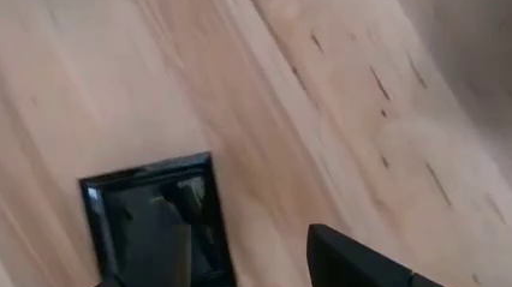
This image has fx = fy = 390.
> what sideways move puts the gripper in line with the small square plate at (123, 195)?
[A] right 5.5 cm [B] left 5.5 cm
B
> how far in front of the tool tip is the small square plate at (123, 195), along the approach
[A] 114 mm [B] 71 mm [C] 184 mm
B
